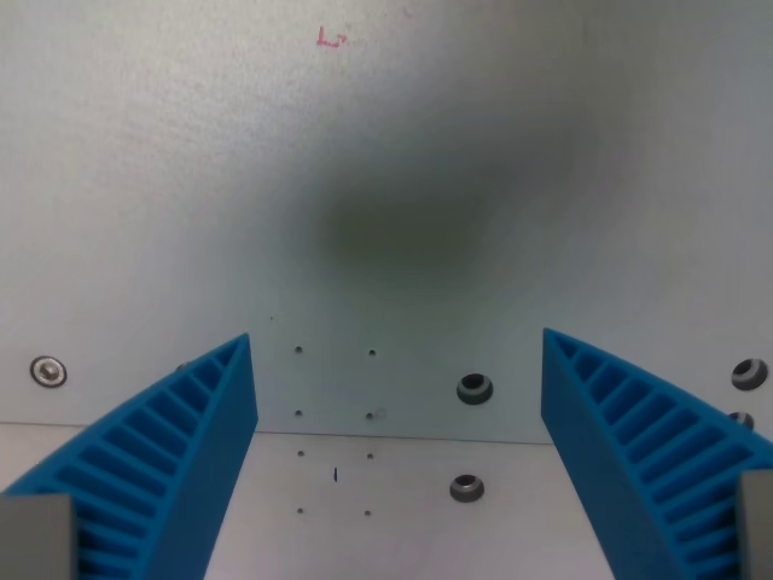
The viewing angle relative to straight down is 21 deg.
